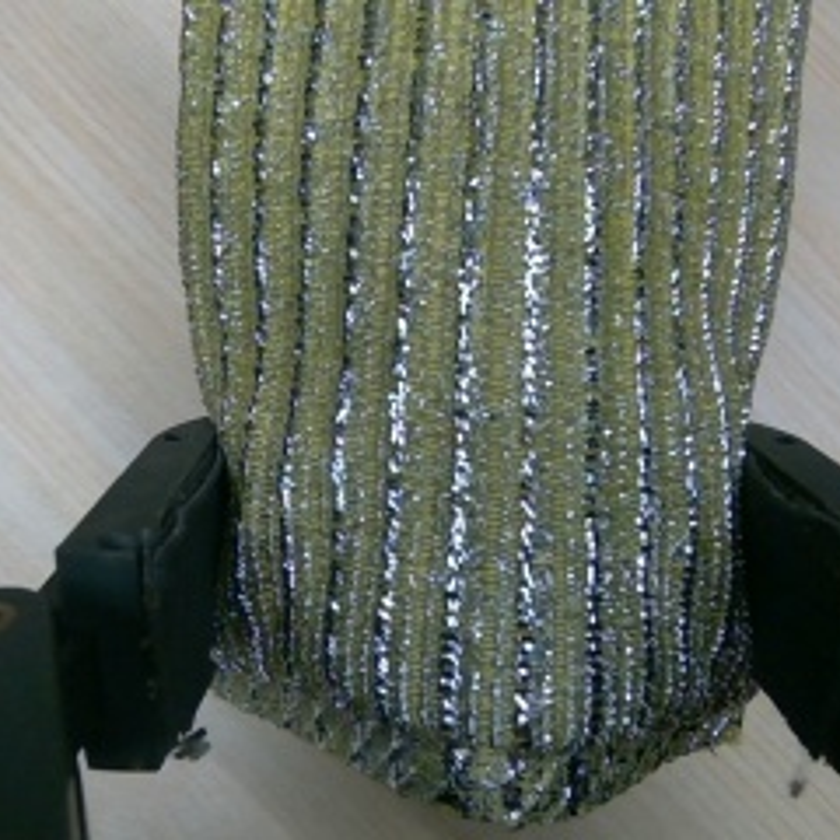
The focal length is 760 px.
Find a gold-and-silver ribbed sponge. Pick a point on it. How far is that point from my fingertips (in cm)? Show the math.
Where the fingertips would meet: at (461, 463), depth ≈ 11.2 cm
Gold-and-silver ribbed sponge: at (488, 176), depth ≈ 7.1 cm
Ahead = object depth − fingertip depth = 7.1 − 11.2 = -4.1 cm
Right of the fingertips ≈ -0.1 cm
Down from the fingertips ≈ -2.9 cm
Total distance = √(ahead² + right² + down²) = √((-4.1)² + (-0.1)² + (-2.9)²) = 5.0 cm
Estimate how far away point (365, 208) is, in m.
0.073
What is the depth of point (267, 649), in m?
0.082
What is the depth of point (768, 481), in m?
0.081
